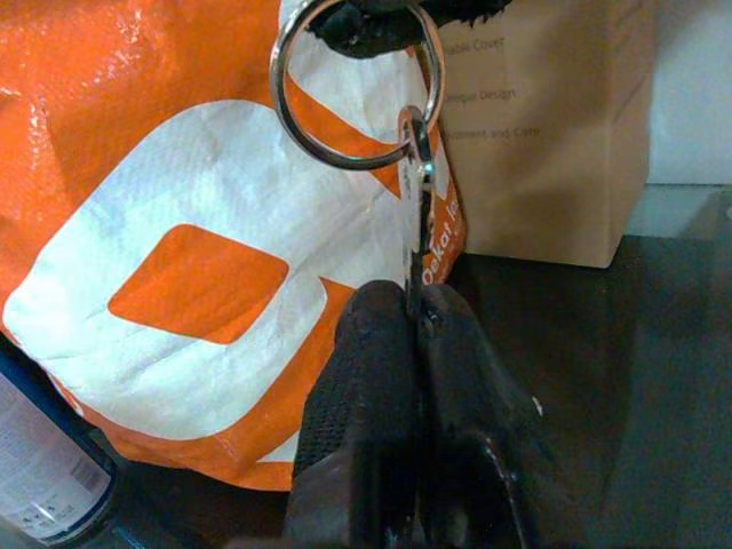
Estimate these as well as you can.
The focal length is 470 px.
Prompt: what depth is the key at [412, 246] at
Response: 0.090 m

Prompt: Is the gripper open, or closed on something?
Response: closed on something

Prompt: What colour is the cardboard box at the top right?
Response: light brown

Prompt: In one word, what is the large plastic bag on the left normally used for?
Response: carrying

